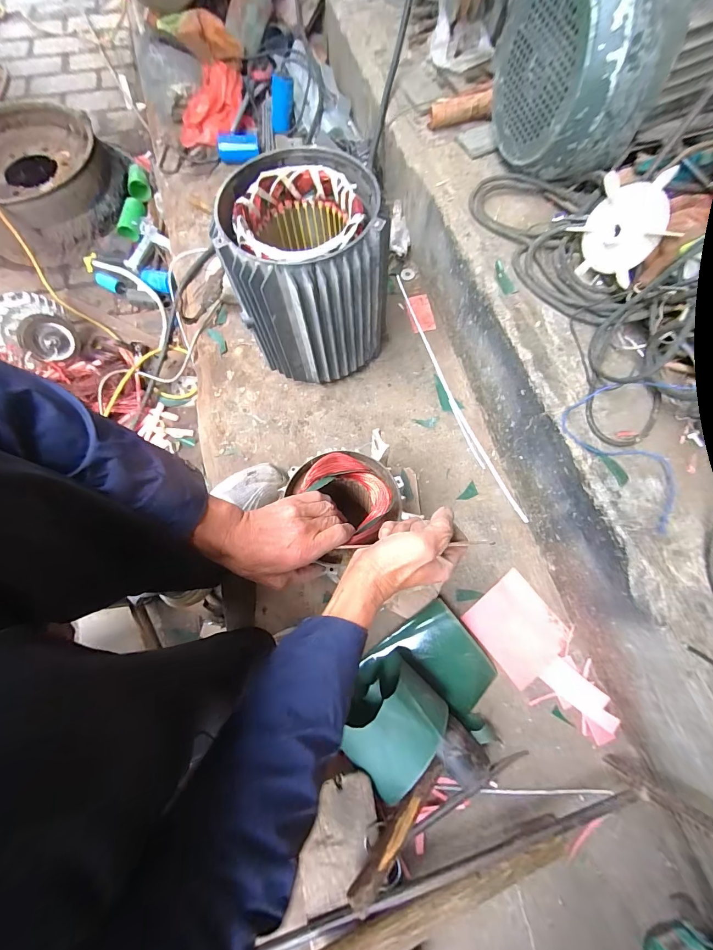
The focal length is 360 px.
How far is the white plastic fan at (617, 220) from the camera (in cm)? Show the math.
Edge pixels: (618, 173), (618, 285)
Physical span ≈ 14.9 cm
Span in pixels = 285 - 173 = 112 px
Depth = focal length * physical span / span in pixels = 360 * 14.9 / 112 = 47.9 cm
